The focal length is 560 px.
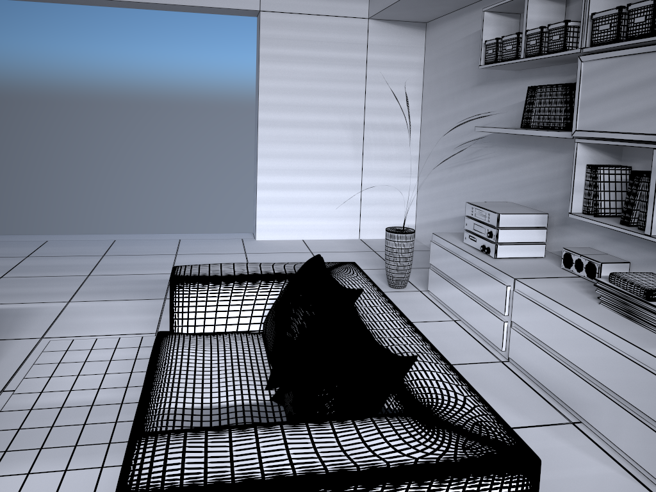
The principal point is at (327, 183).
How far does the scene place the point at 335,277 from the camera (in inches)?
98.4

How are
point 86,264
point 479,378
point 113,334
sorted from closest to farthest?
point 479,378
point 113,334
point 86,264

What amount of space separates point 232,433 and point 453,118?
4.16m

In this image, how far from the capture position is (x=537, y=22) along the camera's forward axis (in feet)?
11.1

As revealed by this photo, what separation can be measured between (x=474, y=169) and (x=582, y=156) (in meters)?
1.73

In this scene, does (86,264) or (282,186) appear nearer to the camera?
(86,264)

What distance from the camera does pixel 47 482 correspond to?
191cm

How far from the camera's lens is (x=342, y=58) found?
5571mm

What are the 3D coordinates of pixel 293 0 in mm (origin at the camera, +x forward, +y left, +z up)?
(5407, 328, 1745)

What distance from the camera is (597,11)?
9.23 feet

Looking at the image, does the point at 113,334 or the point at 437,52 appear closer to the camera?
the point at 113,334

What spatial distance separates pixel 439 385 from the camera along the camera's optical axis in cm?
152

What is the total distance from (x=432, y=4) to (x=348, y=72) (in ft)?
3.73

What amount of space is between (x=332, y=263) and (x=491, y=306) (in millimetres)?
1018

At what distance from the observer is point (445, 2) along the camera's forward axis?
469 centimetres

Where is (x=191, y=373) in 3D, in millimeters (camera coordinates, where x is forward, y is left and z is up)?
(2073, 500, -698)

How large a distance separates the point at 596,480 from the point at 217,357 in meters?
1.46

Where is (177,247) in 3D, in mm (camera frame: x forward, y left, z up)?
(5218, 1394, -595)

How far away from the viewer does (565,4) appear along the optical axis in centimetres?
340

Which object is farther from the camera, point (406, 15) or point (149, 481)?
point (406, 15)

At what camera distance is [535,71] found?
3759 millimetres

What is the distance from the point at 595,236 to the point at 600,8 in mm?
1224

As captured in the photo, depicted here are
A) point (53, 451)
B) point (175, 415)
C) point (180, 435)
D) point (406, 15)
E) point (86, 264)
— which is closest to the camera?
point (180, 435)
